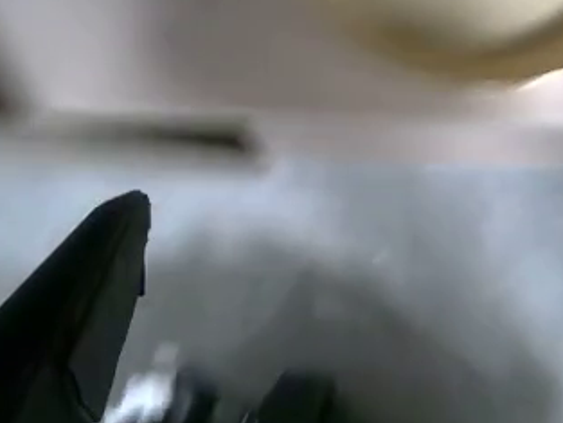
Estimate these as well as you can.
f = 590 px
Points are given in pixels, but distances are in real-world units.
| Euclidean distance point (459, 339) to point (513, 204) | 16 cm |
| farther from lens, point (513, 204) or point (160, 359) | point (160, 359) |
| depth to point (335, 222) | 65 cm |
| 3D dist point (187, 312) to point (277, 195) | 18 cm |
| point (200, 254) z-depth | 69 cm |
